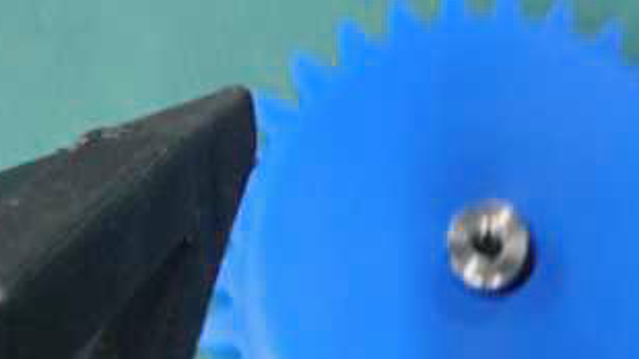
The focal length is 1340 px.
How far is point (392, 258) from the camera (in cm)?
19.3
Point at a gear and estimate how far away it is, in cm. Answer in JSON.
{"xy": [361, 283], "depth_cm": 19.2}
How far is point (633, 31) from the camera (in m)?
0.240
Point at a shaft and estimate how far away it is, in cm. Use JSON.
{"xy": [487, 244], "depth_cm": 19.4}
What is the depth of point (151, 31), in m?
0.236
